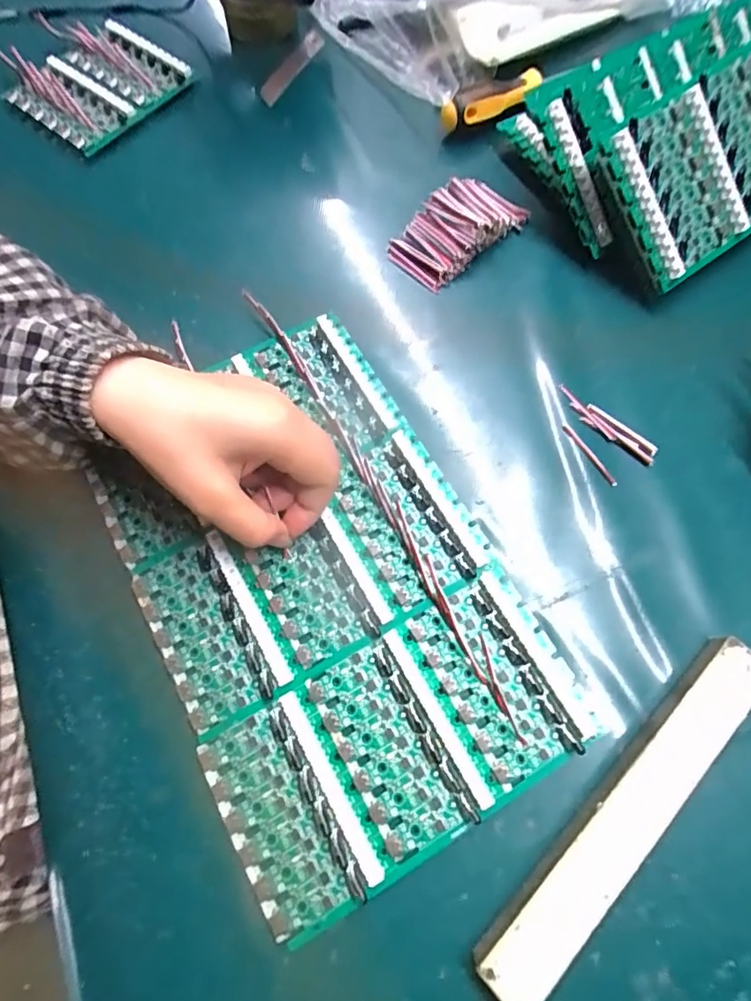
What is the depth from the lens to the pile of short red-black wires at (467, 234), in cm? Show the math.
Edges: (399, 268), (499, 194)
Actual span across the view ~ 9.1 cm
Span in the image = sqrt((499 - 399)**2 + (268 - 194)**2) = 124 px
Focal length ~ 520 px
Distance = focal length * actual span / span in the image = 520 * 9.1 / 124 = 38.2 cm
